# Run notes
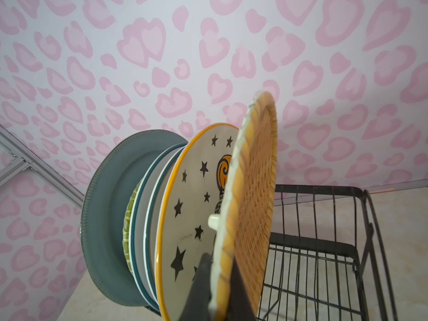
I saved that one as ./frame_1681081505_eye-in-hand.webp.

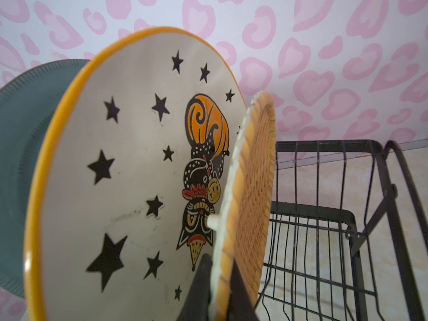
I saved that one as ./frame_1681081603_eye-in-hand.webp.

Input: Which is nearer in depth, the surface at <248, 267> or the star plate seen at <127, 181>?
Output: star plate seen at <127, 181>
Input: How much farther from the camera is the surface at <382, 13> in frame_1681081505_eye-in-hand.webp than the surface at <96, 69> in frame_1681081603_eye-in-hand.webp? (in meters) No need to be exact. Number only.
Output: 0.21
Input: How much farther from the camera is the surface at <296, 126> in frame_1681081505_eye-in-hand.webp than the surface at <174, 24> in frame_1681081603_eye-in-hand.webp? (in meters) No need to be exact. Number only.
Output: 0.11
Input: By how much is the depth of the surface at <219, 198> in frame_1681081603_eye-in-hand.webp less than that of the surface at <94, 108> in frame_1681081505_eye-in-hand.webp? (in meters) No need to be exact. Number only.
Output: 0.32
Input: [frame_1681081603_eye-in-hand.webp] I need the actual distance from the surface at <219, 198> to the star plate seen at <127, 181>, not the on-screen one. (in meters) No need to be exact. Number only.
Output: 0.11
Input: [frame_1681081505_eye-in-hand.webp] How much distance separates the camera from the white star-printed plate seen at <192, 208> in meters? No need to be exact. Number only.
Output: 0.17
